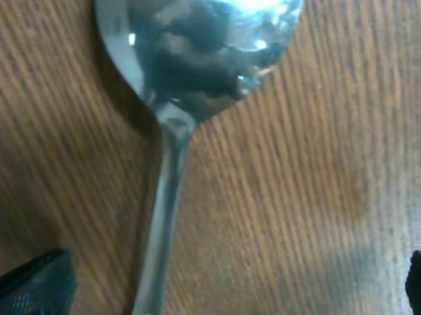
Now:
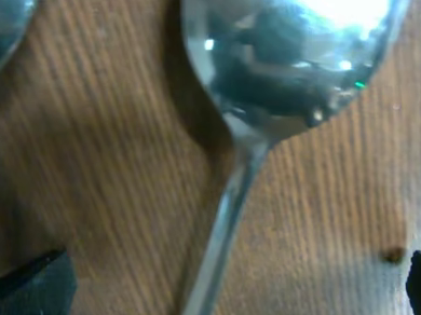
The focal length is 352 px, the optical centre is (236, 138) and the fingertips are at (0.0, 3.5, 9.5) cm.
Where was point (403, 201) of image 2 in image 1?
[337, 175]
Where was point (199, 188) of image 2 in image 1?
[141, 174]
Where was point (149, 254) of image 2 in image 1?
[102, 241]
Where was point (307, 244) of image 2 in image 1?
[251, 222]
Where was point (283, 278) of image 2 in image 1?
[233, 257]
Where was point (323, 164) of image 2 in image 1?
[257, 145]
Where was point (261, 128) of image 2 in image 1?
[187, 113]
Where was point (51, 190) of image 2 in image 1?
[0, 186]
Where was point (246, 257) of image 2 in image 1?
[195, 238]
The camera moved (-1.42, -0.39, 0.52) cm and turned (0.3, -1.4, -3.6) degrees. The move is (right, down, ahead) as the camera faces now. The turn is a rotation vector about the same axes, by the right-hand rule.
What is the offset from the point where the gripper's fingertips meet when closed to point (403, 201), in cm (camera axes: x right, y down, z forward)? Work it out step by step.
Same point in image 1: (337, 175)
Lens distortion: small
Without the rotation = (337, 175) rotated by (-0.3, 1.4, 3.6) degrees = (344, 184)
Shift in x = 344 - 403 = -59 px
Pixels from centre = 344 - 236 = 108 px
Depth = (focal length * move right - pixels from centre * move ahead) / shift = (352 * (-1.42) - 108 * 0.52) / (-59) = (-499.84 - 56.16) / (-59) = -556 / (-59) = 9.4 cm
Right of the camera = (x - centre x) * depth / focal length = (403 - 236) * 9.4 / 352 = 4.5 cm
Down from the camera = (y - centre y) * depth / focal length = (201 - 138) * 9.4 / 352 = 1.7 cm
Offset = (right, down, depth) - fingertips = (4.5, 1.7, 9.4) - (0.0, 3.5, 9.5) = (4.5, -1.8, -0.1) cm
Would closing now pinch that exact spot? maybe
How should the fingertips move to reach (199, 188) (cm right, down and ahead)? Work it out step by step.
Same point in image 1: (141, 174)
Lens distortion: small
Without the rotation = (141, 174) rotated by (-0.3, 1.4, 3.6) degrees = (148, 170)
Shift in x = 148 - 199 = -51 px
Pixels from centre = 148 - 236 = -88 px
Depth = (focal length * move right - pixels from centre * move ahead) / shift = (352 * (-1.42) - (-88) * 0.52) / (-51) = (-499.84 - (-45.76)) / (-51) = -454.08 / (-51) = 8.9 cm
Right of the camera = (x - centre x) * depth / focal length = (199 - 236) * 8.9 / 352 = -0.9 cm
Down from the camera = (y - centre y) * depth / focal length = (188 - 138) * 8.9 / 352 = 1.3 cm
Offset = (right, down, depth) - fingertips = (-0.9, 1.3, 8.9) - (0.0, 3.5, 9.5) = (-0.9, -2.2, -0.6) cm
Would closing now pinch that exact spot? no
